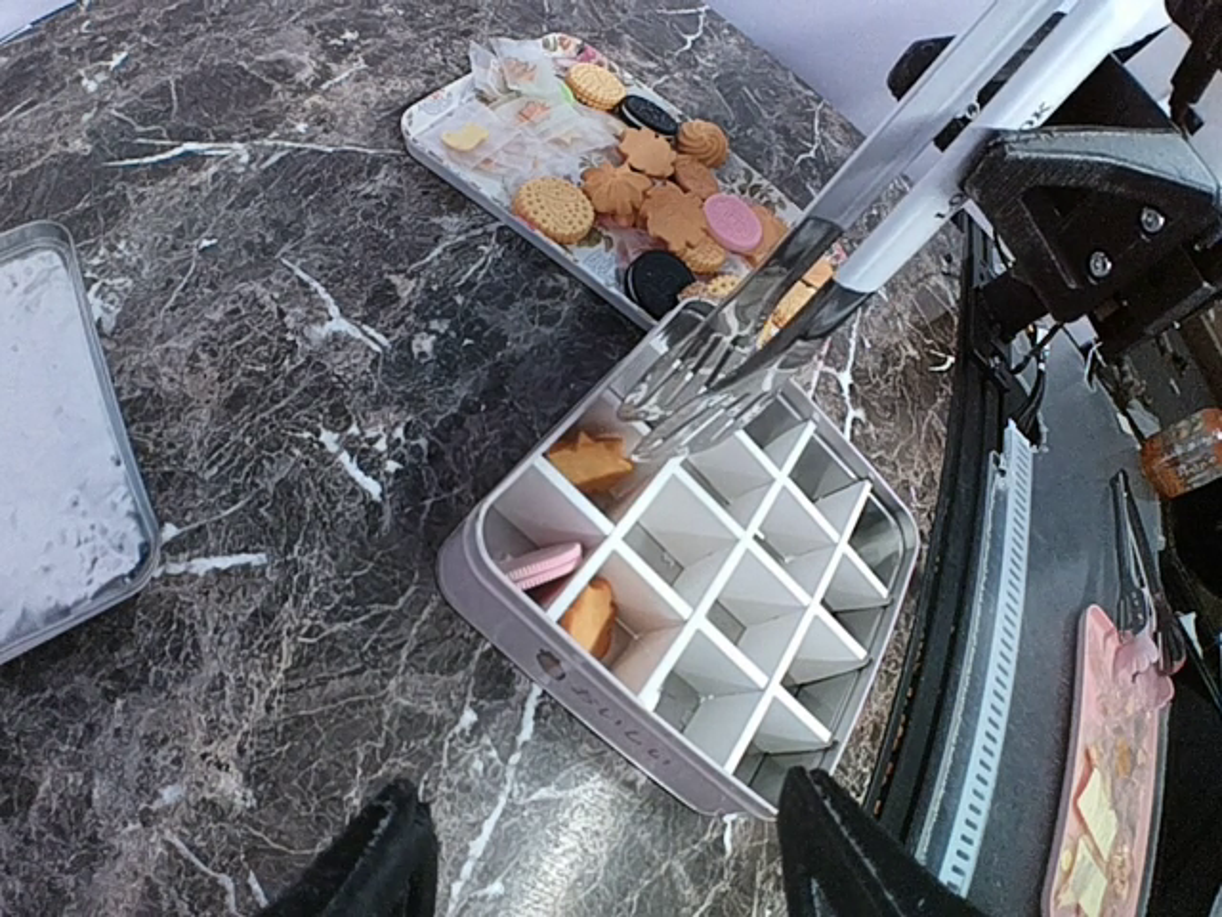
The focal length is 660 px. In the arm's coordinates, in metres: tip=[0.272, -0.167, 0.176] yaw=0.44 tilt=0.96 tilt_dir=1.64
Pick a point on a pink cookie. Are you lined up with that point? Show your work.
Pink cookie: pixel (736, 228)
Where the gripper would land, going straight down: (414, 775)
Error right in the image ≈ 0.165 m
Error up in the image ≈ 0.317 m
Image right, in the arm's axes = (cos(yaw), sin(yaw)) = (cos(0.44), sin(0.44)) = (0.905, 0.426)
Image up, in the arm's axes = (-sin(yaw), cos(yaw)) = (-0.426, 0.905)
Move = error right × image right + error up × image up = 0.165 × (0.905, 0.426) + 0.317 × (-0.426, 0.905) = (0.014, 0.357) m
Target = tip + move = (0.272, -0.167) + (0.014, 0.357) = (0.286, 0.190) m
Distance to move = √(0.014² + 0.357²) = 0.357 m
Lined up (within 0.02 m)? 0.357 ≥ 0.02, so no
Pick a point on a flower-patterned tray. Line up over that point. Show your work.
Flower-patterned tray: pixel (600, 258)
Where the gripper would land, going straight down: (414, 775)
Error right in the image ≈ 0.079 m
Error up in the image ≈ 0.272 m
Image right, in the arm's axes = (cos(yaw), sin(yaw)) = (cos(0.44), sin(0.44)) = (0.905, 0.426)
Image up, in the arm's axes = (-sin(yaw), cos(yaw)) = (-0.426, 0.905)
Move = error right × image right + error up × image up = 0.079 × (0.905, 0.426) + 0.272 × (-0.426, 0.905) = (-0.044, 0.280) m
Target = tip + move = (0.272, -0.167) + (-0.044, 0.280) = (0.228, 0.113) m
Distance to move = √((-0.044)² + 0.280²) = 0.283 m
Lined up already (within 0.02 m)? 0.283 ≥ 0.02, so no
